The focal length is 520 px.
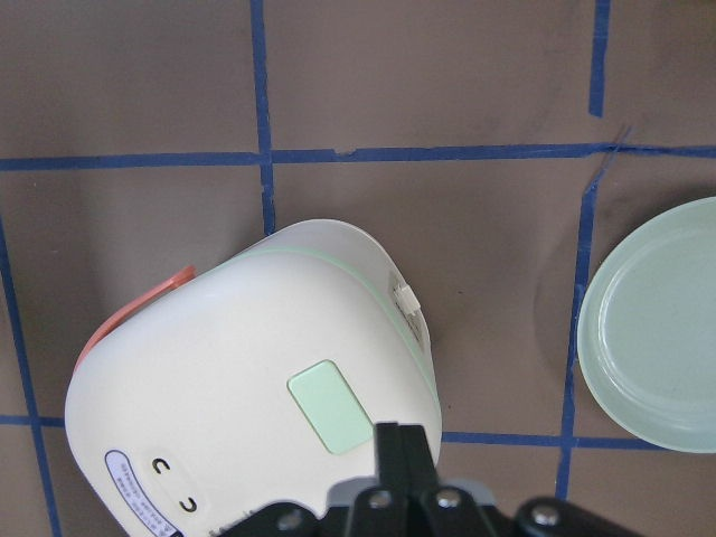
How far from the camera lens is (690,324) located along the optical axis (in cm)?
39.5

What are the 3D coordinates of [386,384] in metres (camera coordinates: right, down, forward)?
(0.012, 0.055, 0.247)

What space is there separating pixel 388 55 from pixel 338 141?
71 millimetres

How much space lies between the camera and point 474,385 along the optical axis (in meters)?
0.433

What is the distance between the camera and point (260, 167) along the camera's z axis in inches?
15.98

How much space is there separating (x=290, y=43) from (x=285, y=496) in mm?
304

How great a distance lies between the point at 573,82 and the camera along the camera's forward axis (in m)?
0.368

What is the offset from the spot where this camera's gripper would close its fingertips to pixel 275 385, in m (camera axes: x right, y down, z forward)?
(-0.051, -0.003, 0.083)

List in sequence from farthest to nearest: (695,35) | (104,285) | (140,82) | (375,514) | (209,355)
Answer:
(104,285) > (140,82) > (695,35) > (209,355) > (375,514)

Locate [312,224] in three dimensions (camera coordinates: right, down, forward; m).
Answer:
(-0.033, -0.031, 0.364)

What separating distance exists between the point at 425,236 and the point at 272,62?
0.571ft

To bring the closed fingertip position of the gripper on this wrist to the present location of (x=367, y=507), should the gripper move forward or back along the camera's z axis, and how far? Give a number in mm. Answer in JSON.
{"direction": "back", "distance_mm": 49}

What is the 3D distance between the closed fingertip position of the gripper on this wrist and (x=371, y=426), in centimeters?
8.7

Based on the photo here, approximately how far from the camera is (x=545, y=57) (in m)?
0.366

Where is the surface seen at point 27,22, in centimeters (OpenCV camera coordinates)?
(-25.5, -18.8, 39.4)

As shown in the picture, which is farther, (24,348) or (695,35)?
(24,348)

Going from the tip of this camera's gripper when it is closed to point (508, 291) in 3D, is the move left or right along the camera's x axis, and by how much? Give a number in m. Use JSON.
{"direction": "right", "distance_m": 0.105}

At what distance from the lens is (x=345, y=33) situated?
0.375 m

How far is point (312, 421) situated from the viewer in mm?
245

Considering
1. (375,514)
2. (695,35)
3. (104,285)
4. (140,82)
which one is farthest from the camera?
(104,285)

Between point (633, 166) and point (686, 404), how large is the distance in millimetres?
194

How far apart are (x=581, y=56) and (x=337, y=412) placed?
0.297m

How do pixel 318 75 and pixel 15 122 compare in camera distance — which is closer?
pixel 318 75

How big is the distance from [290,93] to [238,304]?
208mm

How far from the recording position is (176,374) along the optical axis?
0.248 meters

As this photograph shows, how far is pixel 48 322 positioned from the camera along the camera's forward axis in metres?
0.462

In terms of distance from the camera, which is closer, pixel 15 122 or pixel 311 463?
pixel 311 463
